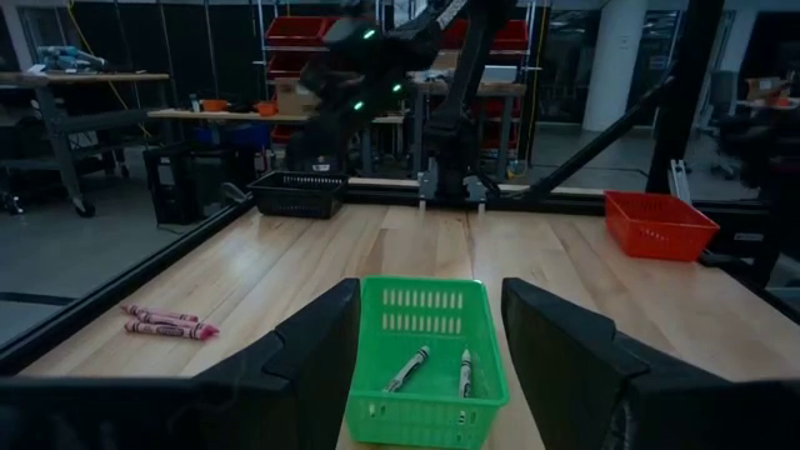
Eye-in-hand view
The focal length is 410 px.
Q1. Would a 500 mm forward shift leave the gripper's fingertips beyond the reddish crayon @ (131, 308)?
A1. Yep

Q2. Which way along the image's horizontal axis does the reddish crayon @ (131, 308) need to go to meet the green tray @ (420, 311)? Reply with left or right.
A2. right

